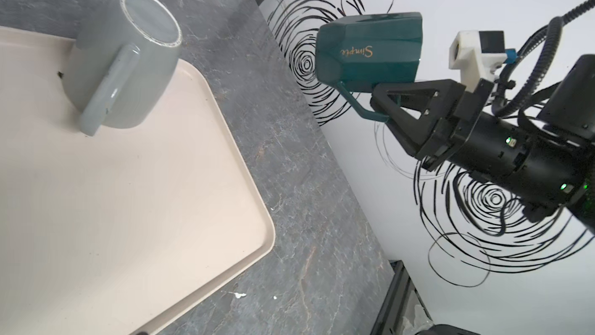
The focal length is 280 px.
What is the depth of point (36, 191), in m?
0.218
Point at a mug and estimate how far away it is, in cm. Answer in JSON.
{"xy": [125, 51], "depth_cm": 22.3}
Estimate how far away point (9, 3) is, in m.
0.261
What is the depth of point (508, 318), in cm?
59.5
